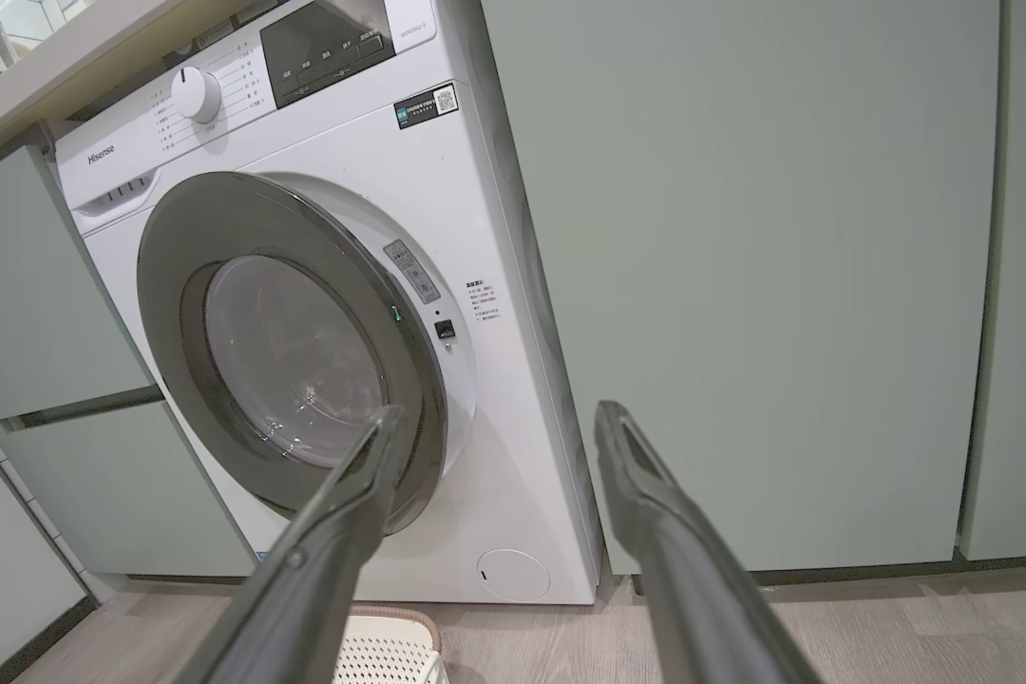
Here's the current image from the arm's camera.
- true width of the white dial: 5.7 centimeters
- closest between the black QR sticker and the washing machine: the black QR sticker
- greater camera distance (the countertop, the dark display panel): the countertop
